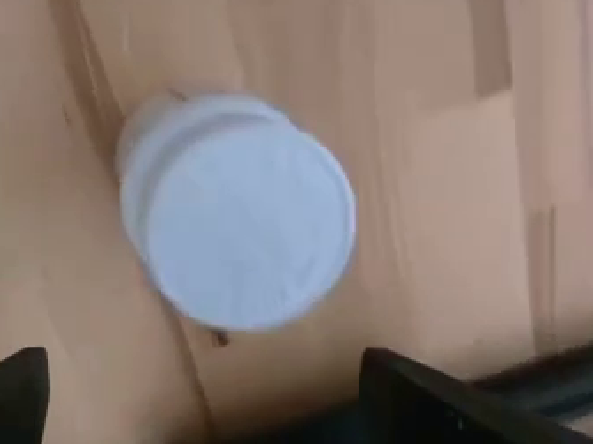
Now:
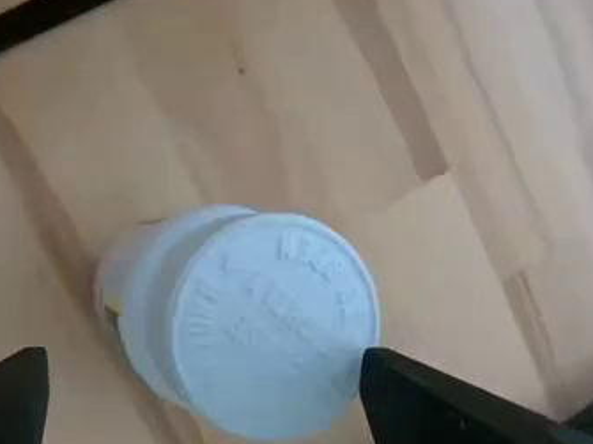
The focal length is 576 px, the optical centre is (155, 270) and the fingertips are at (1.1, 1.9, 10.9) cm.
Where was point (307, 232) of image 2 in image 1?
[299, 154]
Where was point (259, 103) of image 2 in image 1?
out of view
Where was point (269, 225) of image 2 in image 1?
[257, 140]
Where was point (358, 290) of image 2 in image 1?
[337, 213]
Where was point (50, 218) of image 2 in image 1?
[84, 62]
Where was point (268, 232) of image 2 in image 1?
[260, 149]
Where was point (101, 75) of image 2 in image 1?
out of view
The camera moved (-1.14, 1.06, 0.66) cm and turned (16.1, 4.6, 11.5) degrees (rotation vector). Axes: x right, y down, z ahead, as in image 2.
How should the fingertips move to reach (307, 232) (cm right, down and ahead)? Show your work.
In image 1: (299, 154)
Lens distortion: small
Without the rotation = (299, 154) rotated by (-16.1, -4.6, -11.5) degrees = (239, 296)
Disparity in x = 239 - 307 = -68 px
Pixels from centre = 239 - 155 = 84 px
Depth = (focal length · move right - pixels from centre · move ahead) / disparity = (576 · (-1.14) - 84 · 0.66) / (-68) = (-656.64 - 55.44) / (-68) = -712.08 / (-68) = 10.5 cm
Right of the camera = (x - centre x) · depth / focal length = (307 - 155) · 10.5 / 576 = 2.8 cm
Down from the camera = (y - centre y) · depth / focal length = (232 - 270) · 10.5 / 576 = -0.7 cm
Offset = (right, down, depth) - fingertips = (2.8, -0.7, 10.5) - (1.1, 1.9, 10.9) = (1.7, -2.6, -0.4) cm
Is that point where the fingertips would close? no
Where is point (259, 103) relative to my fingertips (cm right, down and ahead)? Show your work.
In image 1: out of view, so can't triangulate
Depth by eye ≈ 19.5 cm
Right of the camera = (x - centre x) · depth / focal length = (259 - 155) · 19.5 / 576 = 3.5 cm
Down from the camera = (y - centre y) · depth / focal length = (103 - 270) · 19.5 / 576 = -5.7 cm
Offset = (right, down, depth) - fingertips = (3.5, -5.7, 19.5) - (1.1, 1.9, 10.9) = (2.4, -7.6, 8.6) cm
Is that point where the fingertips would close? no
